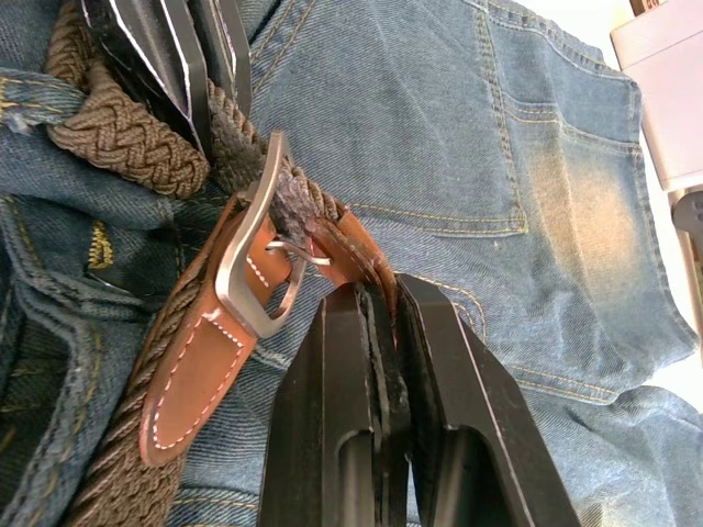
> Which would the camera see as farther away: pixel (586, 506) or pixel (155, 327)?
pixel (586, 506)
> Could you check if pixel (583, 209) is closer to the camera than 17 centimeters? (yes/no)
no
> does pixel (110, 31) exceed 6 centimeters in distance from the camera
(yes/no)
yes
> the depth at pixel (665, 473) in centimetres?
30.4 centimeters
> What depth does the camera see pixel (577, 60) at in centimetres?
34.7 centimeters
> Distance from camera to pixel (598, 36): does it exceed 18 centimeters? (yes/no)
yes
